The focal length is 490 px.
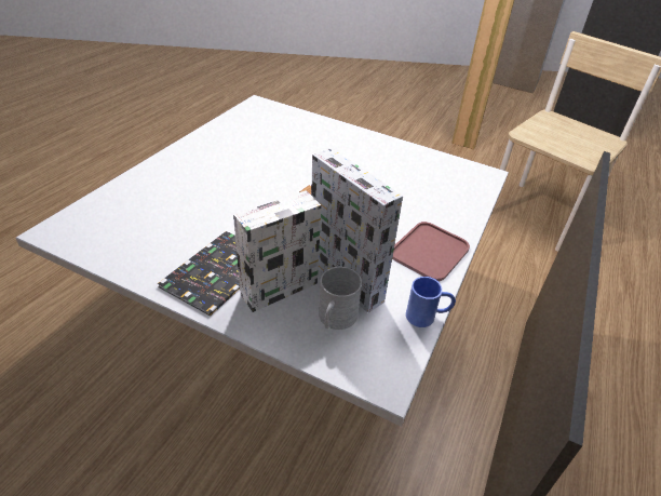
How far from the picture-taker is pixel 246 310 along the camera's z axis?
3.587 ft

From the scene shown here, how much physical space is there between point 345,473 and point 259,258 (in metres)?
0.82

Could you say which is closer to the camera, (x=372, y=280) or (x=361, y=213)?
(x=361, y=213)

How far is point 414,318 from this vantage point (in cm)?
106.7

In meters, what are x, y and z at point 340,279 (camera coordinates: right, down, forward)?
(0.024, 0.068, 1.081)

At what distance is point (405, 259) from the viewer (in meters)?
1.23

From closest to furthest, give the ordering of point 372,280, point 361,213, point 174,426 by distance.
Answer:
1. point 361,213
2. point 372,280
3. point 174,426

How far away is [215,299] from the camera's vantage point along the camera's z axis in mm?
1098

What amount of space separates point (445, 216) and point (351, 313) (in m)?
0.50

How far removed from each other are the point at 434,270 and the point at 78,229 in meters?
0.89

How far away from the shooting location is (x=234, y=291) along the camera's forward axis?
112.3 cm

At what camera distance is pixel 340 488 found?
57.12 inches

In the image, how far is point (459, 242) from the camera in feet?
4.24

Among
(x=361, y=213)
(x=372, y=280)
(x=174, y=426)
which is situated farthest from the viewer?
(x=174, y=426)

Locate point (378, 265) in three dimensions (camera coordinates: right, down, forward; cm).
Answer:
(10.0, 3.6, 101.2)

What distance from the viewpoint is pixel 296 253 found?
41.52 inches

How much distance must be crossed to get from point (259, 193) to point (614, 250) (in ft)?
5.97

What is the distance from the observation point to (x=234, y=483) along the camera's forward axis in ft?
4.78

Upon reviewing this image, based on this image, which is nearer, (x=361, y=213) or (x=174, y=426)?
(x=361, y=213)

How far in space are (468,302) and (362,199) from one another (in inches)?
48.00

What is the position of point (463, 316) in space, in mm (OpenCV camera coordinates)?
(535, 273, 1950)

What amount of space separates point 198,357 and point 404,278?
0.91 metres
